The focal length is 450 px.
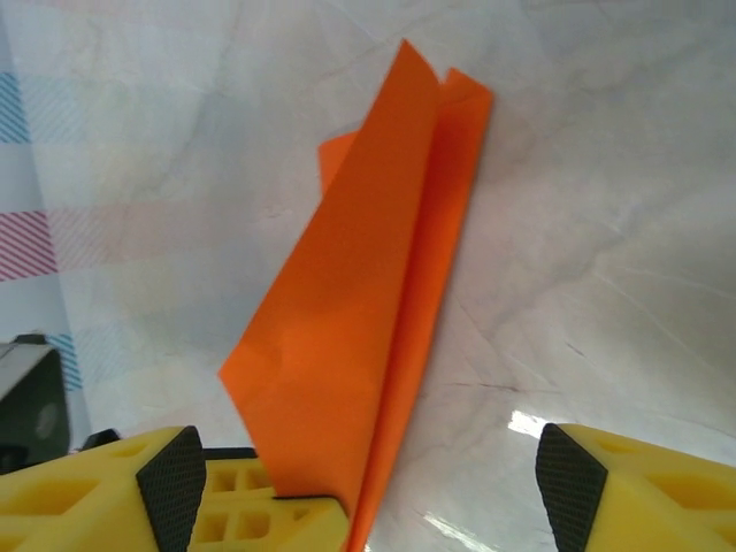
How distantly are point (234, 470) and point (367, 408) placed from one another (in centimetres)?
6.0

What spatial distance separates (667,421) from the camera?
4.15 inches

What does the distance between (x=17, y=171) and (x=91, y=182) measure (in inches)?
11.38

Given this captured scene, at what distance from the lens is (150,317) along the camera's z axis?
353mm

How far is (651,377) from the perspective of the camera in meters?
0.106

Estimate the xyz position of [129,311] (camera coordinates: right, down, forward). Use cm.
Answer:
(-20.2, 2.9, 38.9)

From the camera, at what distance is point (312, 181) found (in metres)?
0.181

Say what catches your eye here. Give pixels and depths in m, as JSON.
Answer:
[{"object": "plane", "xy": [368, 288], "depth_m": 0.126}]

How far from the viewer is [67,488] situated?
7.0 cm

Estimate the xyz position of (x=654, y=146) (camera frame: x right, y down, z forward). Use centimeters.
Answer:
(6.3, -2.8, 9.7)

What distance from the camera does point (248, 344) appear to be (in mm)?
130

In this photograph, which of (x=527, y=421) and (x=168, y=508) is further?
(x=527, y=421)

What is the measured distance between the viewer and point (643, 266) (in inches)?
4.04

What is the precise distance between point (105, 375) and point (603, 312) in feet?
1.741

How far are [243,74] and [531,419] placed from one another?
0.594 ft

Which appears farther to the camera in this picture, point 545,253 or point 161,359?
point 161,359

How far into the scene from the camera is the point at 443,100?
0.425ft

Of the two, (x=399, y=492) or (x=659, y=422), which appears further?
(x=399, y=492)
